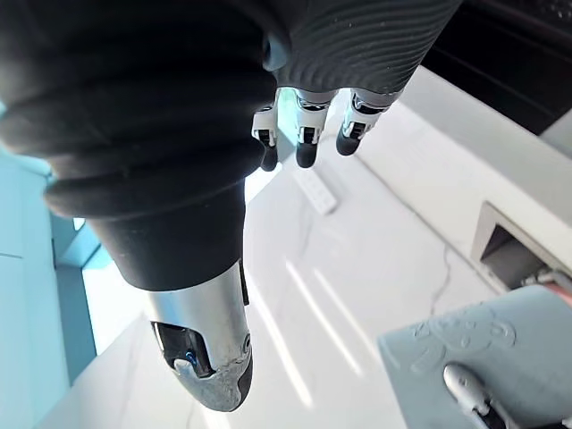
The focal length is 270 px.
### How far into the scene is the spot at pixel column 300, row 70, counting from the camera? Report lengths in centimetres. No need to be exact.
about 9 centimetres

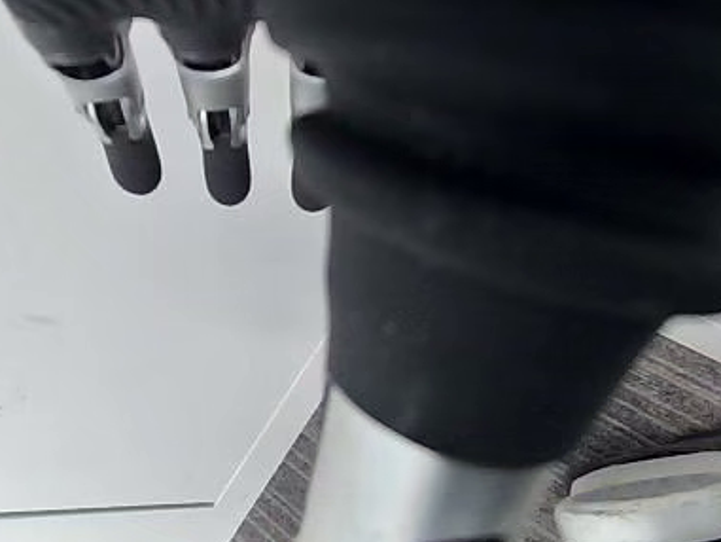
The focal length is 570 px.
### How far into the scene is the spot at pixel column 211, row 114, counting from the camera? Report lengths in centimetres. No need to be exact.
about 17 centimetres

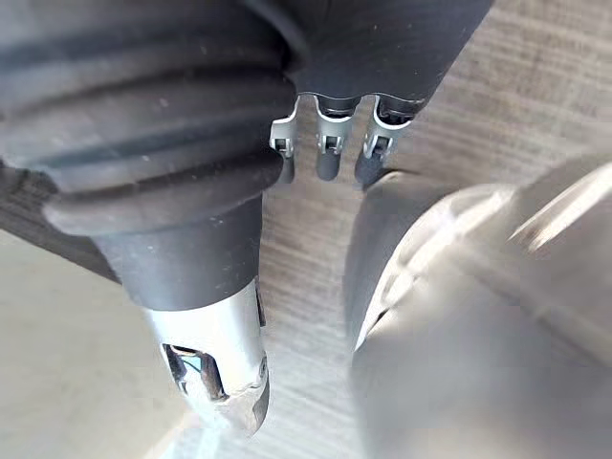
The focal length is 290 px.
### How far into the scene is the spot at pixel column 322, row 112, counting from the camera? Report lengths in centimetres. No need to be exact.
about 14 centimetres

